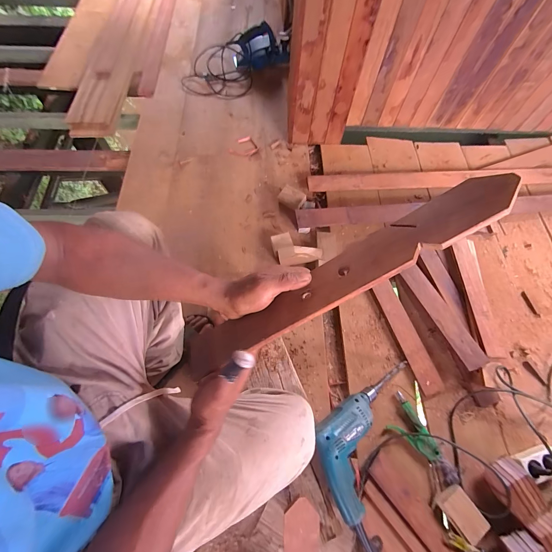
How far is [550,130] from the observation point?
3.797 feet

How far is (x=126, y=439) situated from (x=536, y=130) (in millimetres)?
1696

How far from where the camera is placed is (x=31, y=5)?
1.412 m

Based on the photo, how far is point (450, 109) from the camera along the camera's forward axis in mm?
1087

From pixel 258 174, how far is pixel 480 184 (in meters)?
0.850

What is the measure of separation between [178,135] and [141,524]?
3.858ft

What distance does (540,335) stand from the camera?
822mm

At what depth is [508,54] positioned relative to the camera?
0.907 meters

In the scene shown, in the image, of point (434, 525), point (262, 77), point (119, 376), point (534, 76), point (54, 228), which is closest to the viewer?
point (54, 228)

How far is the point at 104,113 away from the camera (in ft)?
3.895

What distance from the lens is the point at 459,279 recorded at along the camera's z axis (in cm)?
85.9

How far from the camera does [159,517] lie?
12.92 inches

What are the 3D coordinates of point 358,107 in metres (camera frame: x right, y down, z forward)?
(0.327, -0.663, 1.110)

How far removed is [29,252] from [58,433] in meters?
0.184

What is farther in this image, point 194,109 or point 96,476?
point 194,109

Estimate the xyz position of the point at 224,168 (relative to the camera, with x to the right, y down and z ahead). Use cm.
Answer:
(-19.6, -40.6, 106.2)

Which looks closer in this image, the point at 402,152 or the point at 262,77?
the point at 402,152

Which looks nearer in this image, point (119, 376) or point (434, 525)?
point (119, 376)

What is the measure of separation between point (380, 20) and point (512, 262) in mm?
854

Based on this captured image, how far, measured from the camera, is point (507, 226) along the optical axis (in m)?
0.972

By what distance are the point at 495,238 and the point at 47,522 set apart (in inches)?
49.40

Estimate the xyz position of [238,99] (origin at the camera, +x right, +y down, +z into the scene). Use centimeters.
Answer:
(-16.3, -76.4, 122.0)

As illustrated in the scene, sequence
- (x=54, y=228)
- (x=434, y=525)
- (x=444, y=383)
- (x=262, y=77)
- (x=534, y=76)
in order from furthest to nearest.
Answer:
1. (x=262, y=77)
2. (x=534, y=76)
3. (x=444, y=383)
4. (x=434, y=525)
5. (x=54, y=228)
